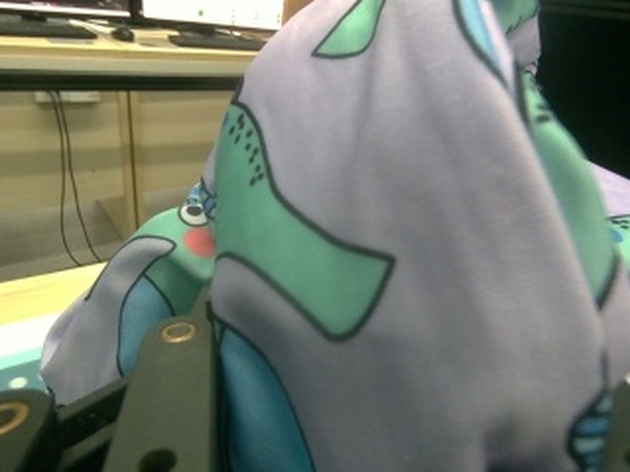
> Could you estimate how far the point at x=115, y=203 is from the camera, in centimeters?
164.9
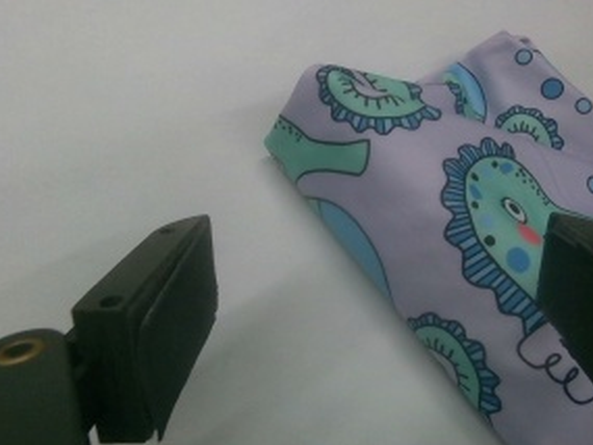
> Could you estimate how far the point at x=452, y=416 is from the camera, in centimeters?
12.0
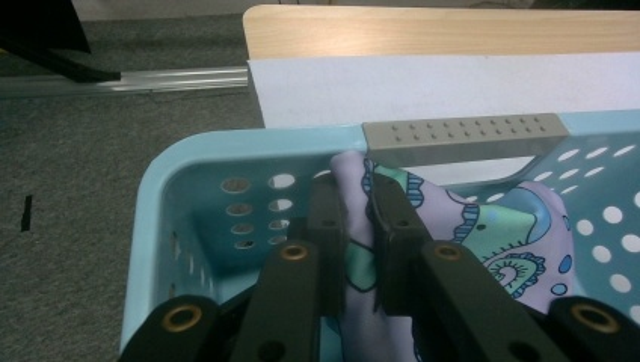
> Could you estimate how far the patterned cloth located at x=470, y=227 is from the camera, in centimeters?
10.9
